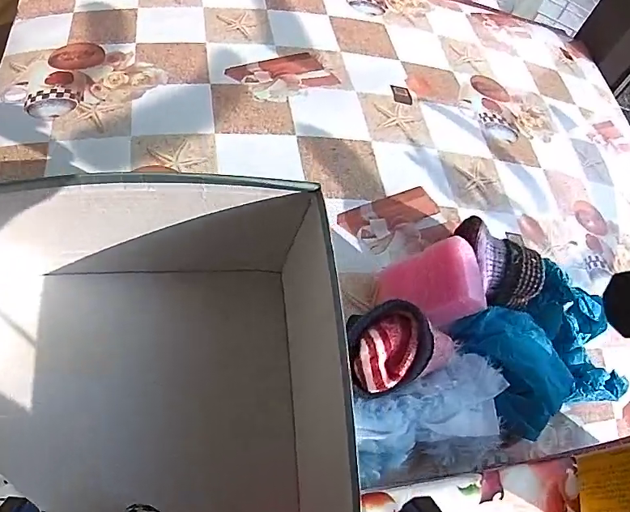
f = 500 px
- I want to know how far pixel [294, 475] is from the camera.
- 0.28 meters.
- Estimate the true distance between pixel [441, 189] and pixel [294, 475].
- 0.27 meters.
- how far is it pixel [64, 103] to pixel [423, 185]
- 0.31 meters.
